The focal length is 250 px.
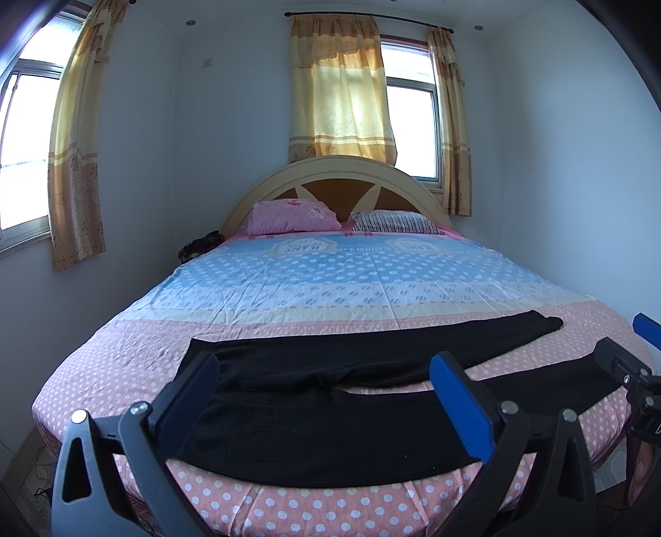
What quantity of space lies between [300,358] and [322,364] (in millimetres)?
41

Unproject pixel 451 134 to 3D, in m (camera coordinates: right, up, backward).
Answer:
(1.067, 1.247, -1.645)

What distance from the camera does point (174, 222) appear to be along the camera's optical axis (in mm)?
1916

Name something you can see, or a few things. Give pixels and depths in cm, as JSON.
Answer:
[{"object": "bed", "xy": [314, 289], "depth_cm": 70.7}, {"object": "striped pillow", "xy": [394, 221], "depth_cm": 162.5}, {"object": "pink pillow", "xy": [293, 217], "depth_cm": 151.3}, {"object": "pants", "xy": [330, 417], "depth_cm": 29.0}]

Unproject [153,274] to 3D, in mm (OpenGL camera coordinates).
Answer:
(-1291, 76, -1608)

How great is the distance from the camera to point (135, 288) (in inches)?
54.71

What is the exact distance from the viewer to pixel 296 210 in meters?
1.53

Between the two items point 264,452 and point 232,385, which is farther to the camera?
point 232,385

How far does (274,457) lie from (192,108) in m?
2.48

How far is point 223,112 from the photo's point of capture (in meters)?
1.65

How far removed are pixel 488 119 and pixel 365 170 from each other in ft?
4.54

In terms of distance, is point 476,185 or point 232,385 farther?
point 476,185

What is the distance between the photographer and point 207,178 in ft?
6.04

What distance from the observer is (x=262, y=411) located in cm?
29.7

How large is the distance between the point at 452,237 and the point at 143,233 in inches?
84.39

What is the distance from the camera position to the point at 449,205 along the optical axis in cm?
184.7

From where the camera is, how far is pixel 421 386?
339mm
